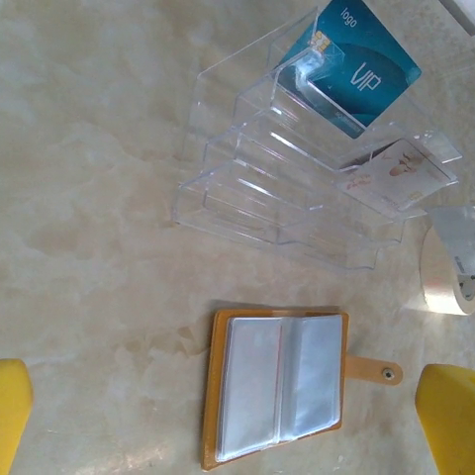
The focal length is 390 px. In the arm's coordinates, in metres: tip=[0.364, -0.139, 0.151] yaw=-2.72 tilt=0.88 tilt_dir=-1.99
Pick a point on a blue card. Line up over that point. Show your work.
Blue card: pixel (360, 69)
Going straight down, the gripper lands at: (41, 325)
Error right in the picture ≈ 0.134 m
Error up in the picture ≈ 0.143 m
Picture right, in the arm's axes = (cos(yaw), sin(yaw)) = (cos(-2.72), sin(-2.72)) = (-0.912, -0.409)
Picture up, in the arm's axes = (-sin(yaw), cos(yaw)) = (0.409, -0.912)
Move = error right × picture right + error up × picture up = 0.134 × (-0.912, -0.409) + 0.143 × (0.409, -0.912) = (-0.064, -0.185) m
Goal = tip + move = (0.364, -0.139) + (-0.064, -0.185) = (0.300, -0.324) m
Distance to move = √((-0.064)² + (-0.185)²) = 0.196 m
Lined up already (within 0.02 m)? 0.196 ≥ 0.02, so no
